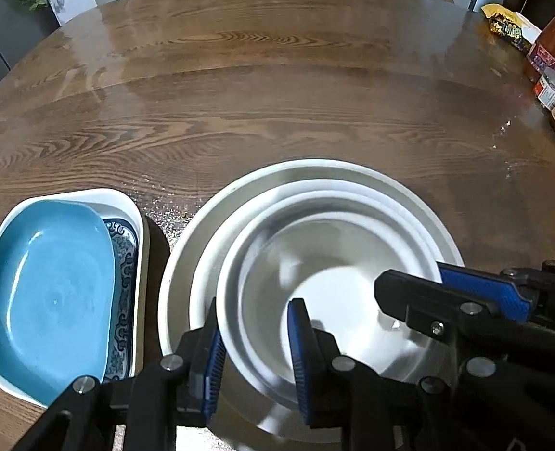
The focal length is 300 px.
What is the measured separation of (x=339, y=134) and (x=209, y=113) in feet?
0.36

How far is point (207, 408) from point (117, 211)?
0.505ft

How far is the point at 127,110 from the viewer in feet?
0.80

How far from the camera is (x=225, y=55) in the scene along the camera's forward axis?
0.28 metres

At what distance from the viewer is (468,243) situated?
191 mm

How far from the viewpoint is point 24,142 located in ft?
0.77

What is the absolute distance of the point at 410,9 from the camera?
36.4 centimetres

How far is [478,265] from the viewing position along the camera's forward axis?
0.18 metres

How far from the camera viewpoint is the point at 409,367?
3.86 inches

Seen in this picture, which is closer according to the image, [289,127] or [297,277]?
[297,277]

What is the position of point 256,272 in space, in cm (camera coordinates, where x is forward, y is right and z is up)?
(11.5, -0.8, -1.8)

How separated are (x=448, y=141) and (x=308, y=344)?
0.780 ft

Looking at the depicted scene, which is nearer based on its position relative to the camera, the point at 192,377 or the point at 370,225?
the point at 192,377

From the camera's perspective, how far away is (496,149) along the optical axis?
0.23 m

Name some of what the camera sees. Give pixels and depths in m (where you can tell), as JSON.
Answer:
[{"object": "round wooden table", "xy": [262, 110], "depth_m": 0.239}, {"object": "larger bowl", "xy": [310, 173]}]

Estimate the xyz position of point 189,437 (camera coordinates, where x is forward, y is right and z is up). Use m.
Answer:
(0.135, -0.050, -0.125)

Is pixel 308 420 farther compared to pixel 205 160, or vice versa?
pixel 205 160

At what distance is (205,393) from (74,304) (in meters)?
0.14
